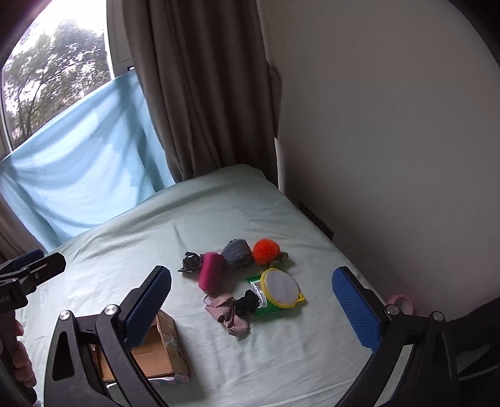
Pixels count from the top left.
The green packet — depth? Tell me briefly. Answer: Close to 38.7cm.
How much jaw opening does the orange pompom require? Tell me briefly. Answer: 6.9cm
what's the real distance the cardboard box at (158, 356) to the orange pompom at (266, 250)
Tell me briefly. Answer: About 38.6cm.
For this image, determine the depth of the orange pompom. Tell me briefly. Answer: It's 47.1cm away.
